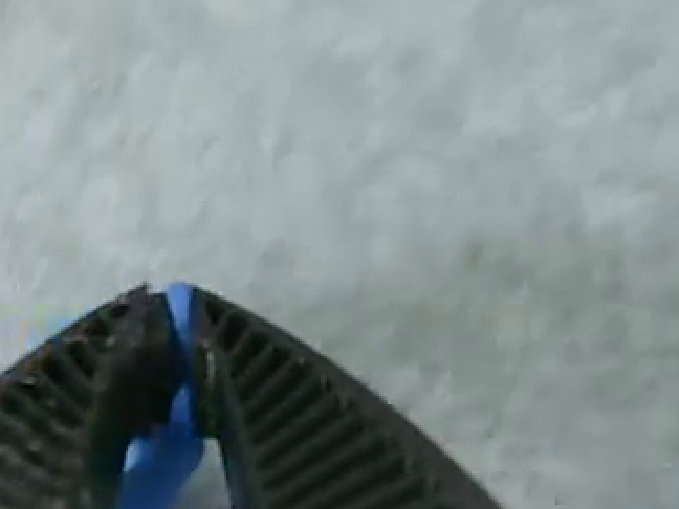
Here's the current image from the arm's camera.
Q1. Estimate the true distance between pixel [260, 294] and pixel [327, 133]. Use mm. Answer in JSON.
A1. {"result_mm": 48}

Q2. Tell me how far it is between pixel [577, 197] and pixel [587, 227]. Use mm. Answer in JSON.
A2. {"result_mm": 8}

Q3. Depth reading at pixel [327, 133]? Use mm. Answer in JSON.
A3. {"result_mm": 259}

